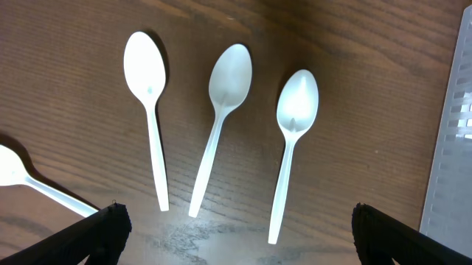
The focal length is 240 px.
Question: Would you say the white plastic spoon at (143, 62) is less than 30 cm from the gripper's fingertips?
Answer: yes

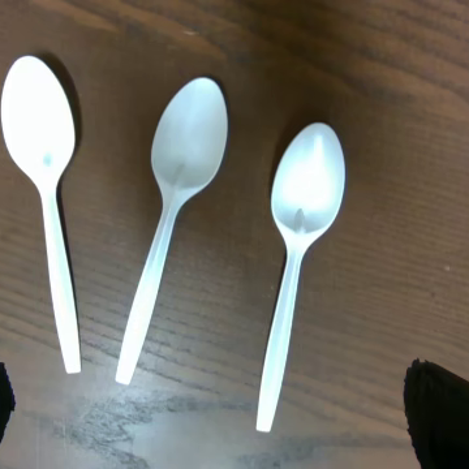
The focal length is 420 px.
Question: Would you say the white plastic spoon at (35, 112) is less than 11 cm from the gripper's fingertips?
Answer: no

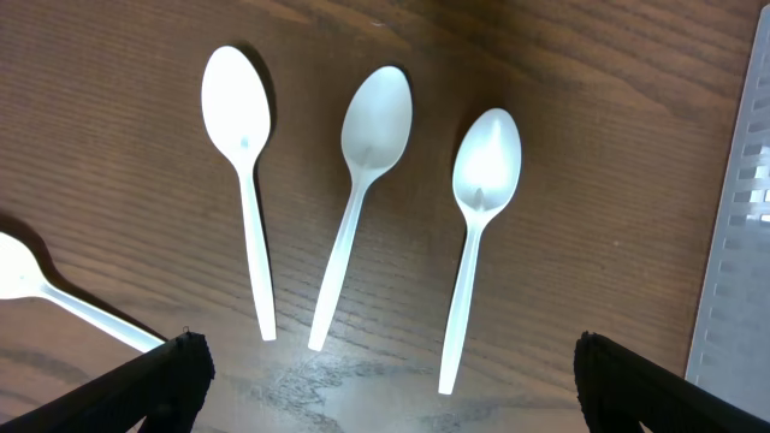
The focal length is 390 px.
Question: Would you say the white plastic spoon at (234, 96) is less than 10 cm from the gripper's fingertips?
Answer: no

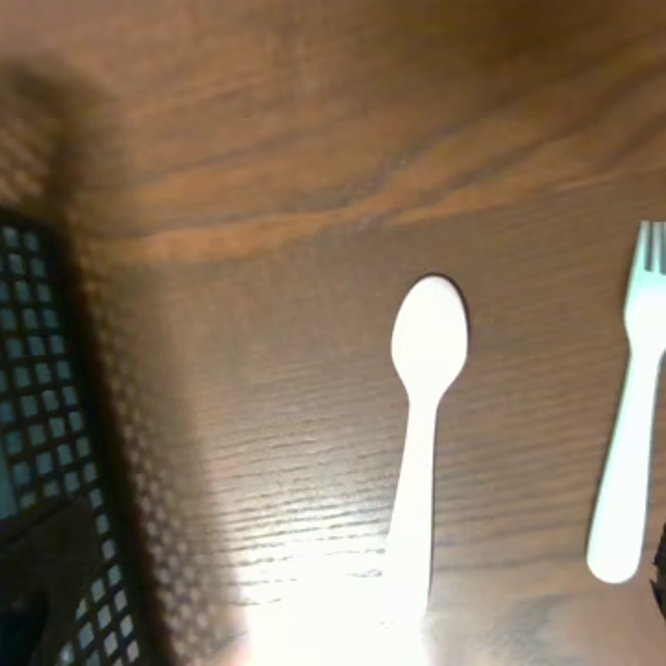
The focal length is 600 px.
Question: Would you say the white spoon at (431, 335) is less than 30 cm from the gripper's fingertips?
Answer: yes

